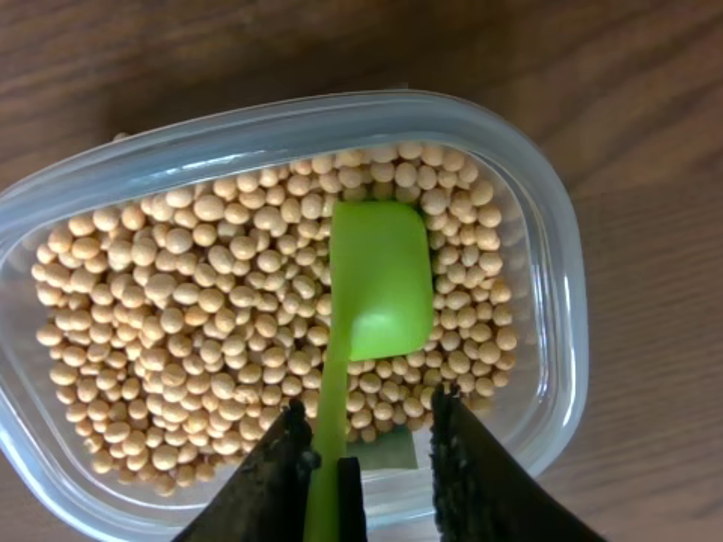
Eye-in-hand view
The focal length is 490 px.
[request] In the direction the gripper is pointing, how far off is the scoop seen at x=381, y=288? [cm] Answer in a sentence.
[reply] To be level with the scoop seen at x=381, y=288, the gripper must still advance 4.1 centimeters.
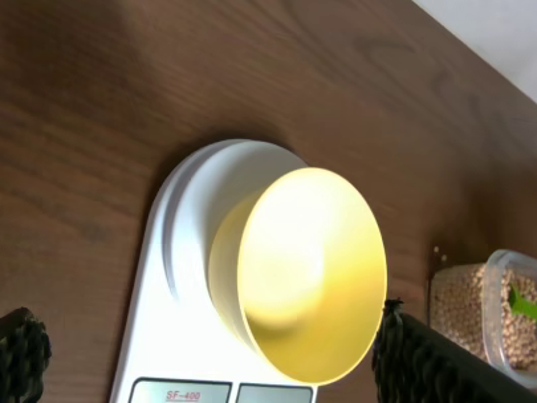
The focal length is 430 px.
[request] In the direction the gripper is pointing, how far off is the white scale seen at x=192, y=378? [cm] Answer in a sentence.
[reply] To be level with the white scale seen at x=192, y=378, the gripper must still advance 10.8 centimeters.
